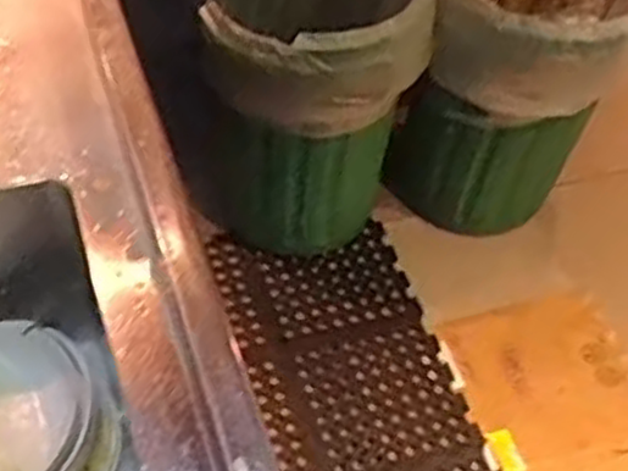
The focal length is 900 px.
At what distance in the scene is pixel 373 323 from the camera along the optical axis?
5.957 feet

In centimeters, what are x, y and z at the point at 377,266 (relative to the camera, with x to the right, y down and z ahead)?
(13.0, 6.7, 191.8)

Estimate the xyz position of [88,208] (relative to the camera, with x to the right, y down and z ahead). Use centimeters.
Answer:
(-22.6, -2.8, 89.3)

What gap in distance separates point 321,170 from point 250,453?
1.10m

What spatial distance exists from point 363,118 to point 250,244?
0.50 meters

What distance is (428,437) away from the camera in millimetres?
1661

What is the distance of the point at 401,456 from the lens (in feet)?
5.36

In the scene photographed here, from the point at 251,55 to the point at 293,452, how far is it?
69.2 centimetres

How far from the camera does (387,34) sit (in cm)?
147.3

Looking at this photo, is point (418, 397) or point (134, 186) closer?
point (134, 186)

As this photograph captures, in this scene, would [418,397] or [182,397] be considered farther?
[418,397]

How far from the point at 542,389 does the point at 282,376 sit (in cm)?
49.0

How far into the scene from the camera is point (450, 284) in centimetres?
208.5

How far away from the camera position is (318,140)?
164.9cm

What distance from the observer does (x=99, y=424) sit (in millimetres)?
1003

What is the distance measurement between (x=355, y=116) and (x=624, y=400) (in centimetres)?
74.1

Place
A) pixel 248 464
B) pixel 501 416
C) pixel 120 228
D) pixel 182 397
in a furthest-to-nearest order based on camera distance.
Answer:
1. pixel 501 416
2. pixel 120 228
3. pixel 182 397
4. pixel 248 464

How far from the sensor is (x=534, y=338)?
1.82m

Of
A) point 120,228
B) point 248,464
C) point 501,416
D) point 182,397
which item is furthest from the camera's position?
point 501,416

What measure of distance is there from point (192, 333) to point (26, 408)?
321mm

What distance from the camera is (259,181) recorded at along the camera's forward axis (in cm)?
179.8

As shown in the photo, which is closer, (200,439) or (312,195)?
(200,439)

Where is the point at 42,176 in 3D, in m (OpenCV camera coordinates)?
(-0.280, -0.061, 0.912)
